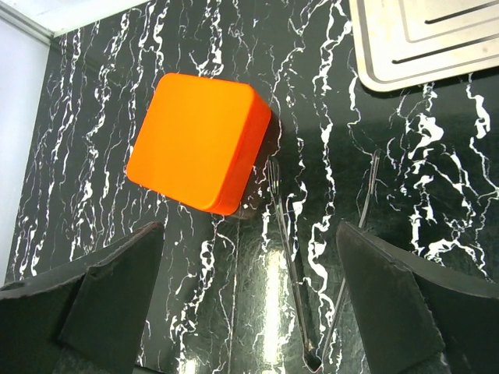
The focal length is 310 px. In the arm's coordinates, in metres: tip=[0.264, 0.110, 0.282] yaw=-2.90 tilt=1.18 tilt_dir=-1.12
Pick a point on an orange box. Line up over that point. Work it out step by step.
Orange box: pixel (196, 140)
Where the gripper would land: (345, 254)
Error right in the picture ≈ -0.179 m
Error up in the picture ≈ 0.158 m
Picture right, in the arm's axes = (cos(yaw), sin(yaw)) = (cos(-2.90), sin(-2.90)) = (-0.971, -0.239)
Picture up, in the arm's axes = (-sin(yaw), cos(yaw)) = (0.239, -0.971)
Move = error right × picture right + error up × picture up = -0.179 × (-0.971, -0.239) + 0.158 × (0.239, -0.971) = (0.212, -0.111) m
Goal = tip + move = (0.264, 0.110) + (0.212, -0.111) = (0.476, -0.001) m
Distance to move = √(0.212² + (-0.111)²) = 0.239 m
Lined up already (within 0.02 m)? 0.239 ≥ 0.02, so no
